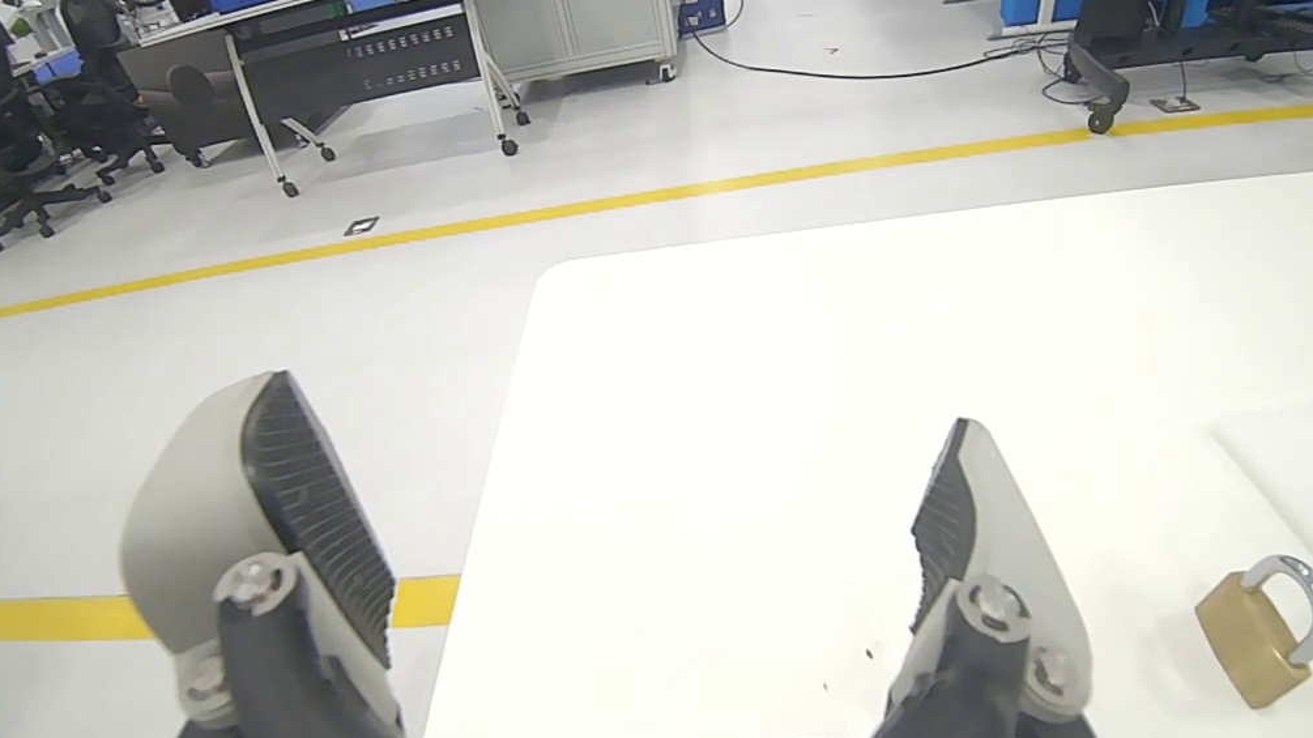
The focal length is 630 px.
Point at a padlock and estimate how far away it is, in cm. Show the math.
Pixel: (1248, 634)
Edges: (1239, 573), (1308, 678)
Size in the image = sqrt((1308 - 1239)^2 + (678 - 573)^2) = 126 px
Real size ≈ 4.3 cm
Distance = focal length * real size / size in the image = 630 * 4.3 / 126 = 21.5 cm
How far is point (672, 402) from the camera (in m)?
0.402
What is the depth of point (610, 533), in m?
0.342
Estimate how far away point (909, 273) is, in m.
0.451
